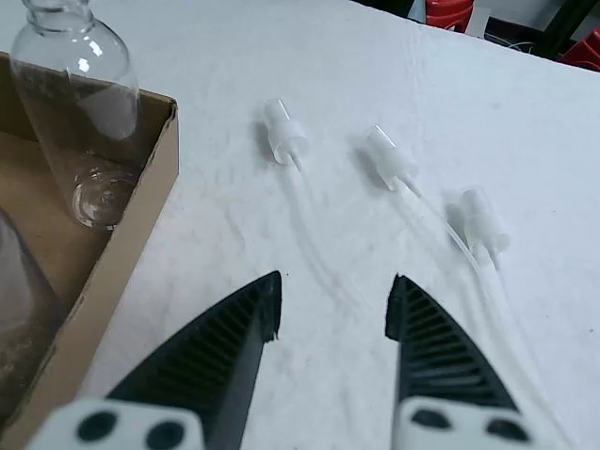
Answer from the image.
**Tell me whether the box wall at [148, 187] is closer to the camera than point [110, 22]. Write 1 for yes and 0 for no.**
1

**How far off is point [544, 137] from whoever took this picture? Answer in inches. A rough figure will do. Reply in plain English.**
Point [544, 137] sits 13 inches from the camera.

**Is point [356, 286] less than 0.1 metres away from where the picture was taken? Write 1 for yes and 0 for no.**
0

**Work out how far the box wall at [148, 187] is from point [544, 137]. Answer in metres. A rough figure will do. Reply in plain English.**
Point [544, 137] lies at a distance from the box wall at [148, 187] of about 0.30 metres.

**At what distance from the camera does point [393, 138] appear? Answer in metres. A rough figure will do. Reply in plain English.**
Relative to the camera, point [393, 138] sits at a depth of 0.30 metres.

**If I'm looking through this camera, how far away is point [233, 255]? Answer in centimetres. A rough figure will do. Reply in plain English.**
The z-distance from the camera to point [233, 255] is 22 centimetres.

